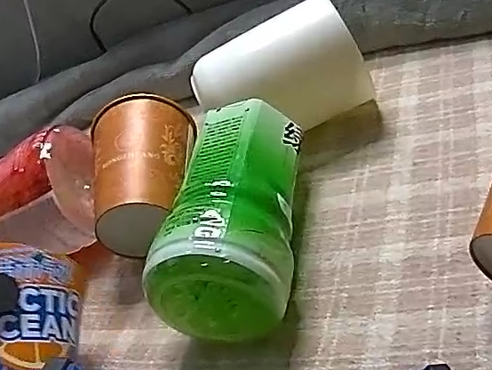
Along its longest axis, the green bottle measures 12.6 cm.
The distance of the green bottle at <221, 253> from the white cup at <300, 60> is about 13.4 cm.
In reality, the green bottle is 5.5 cm wide.
